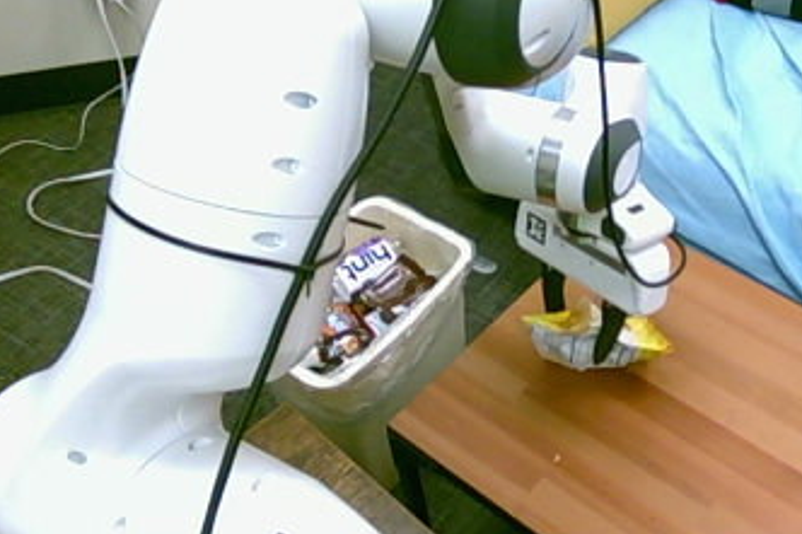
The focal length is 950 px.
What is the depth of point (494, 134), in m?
0.863
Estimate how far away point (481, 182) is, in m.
0.891
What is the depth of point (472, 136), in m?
0.857
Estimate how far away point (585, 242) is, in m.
1.011
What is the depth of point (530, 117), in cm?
86.1
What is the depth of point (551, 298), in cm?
109.3
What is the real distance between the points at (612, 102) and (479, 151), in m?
0.130
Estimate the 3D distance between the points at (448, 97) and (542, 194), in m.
0.136
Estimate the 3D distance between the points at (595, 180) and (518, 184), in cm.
7.5
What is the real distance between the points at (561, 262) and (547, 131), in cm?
22.9
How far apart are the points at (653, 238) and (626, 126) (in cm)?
13.3
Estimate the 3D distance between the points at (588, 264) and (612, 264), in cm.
3.5
